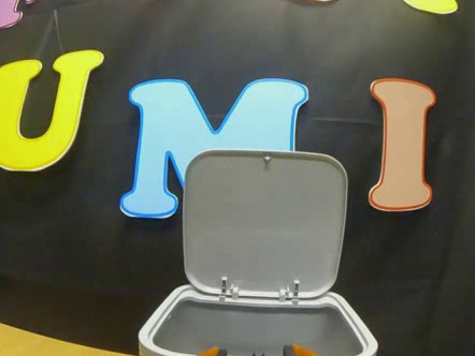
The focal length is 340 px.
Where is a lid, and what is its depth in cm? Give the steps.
Pixel: (261, 195)
Edges: (182, 221), (343, 225)
Apparent size = √((343 − 182)² + (225 − 221)²) = 161 px
Physical size ≈ 19.0 cm
Depth = focal length × physical size / apparent size = 340 × 19.0 / 161 = 40.1 cm
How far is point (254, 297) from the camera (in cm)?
41.1
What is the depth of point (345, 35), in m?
0.595
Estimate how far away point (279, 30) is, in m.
0.593
